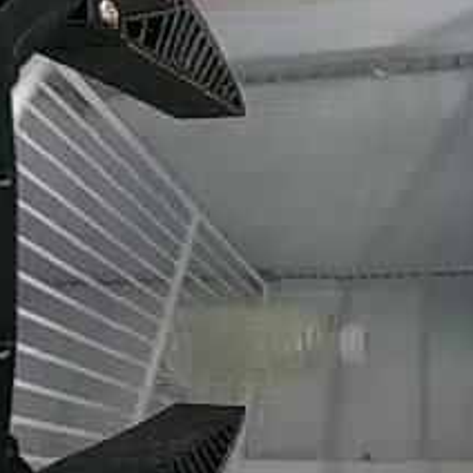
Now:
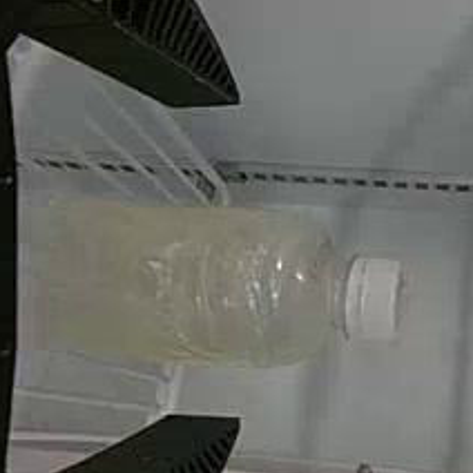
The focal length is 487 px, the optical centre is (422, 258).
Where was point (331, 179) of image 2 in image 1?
[332, 275]
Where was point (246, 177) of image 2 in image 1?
[279, 278]
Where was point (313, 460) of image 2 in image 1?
[334, 453]
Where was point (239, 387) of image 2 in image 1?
[284, 412]
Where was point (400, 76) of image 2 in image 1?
[364, 224]
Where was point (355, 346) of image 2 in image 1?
[356, 380]
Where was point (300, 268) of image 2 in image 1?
[318, 332]
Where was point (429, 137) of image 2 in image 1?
[386, 249]
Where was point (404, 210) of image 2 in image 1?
[381, 290]
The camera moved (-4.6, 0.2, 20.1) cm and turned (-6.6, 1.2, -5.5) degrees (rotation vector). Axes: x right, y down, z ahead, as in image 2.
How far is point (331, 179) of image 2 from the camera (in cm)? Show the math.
Same point in image 1: (332, 275)
Lens distortion: small
With the camera's turn undone = (332, 275) rotated by (6.6, -1.2, 5.5) degrees = (323, 210)
Parallax in y = 210 − 179 = 31 px
Pixels from centre = 210 − 258 = -48 px
Depth = (focal length × move down − pixels from centre × move ahead) ÷ parallax = (487 × 0.2 − (-48) × 20.1) ÷ 31 = (97.4 − (-964.8)) ÷ 31 = 1062.2 ÷ 31 = 34.3 cm
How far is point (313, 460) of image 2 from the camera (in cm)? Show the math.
Same point in image 1: (334, 453)
Lens distortion: small
With the camera's turn undone = (334, 453) rotated by (6.6, -1.2, 5.5) degrees = (312, 382)
Parallax in y = 382 − 460 = -78 px
Pixels from centre = 382 − 258 = 124 px
Depth = (focal length × move down − pixels from centre × move ahead) ÷ parallax = (487 × 0.2 − 124 × 20.1) ÷ (-78) = (97.4 − 2492.4) ÷ (-78) = -2395 ÷ (-78) = 30.7 cm
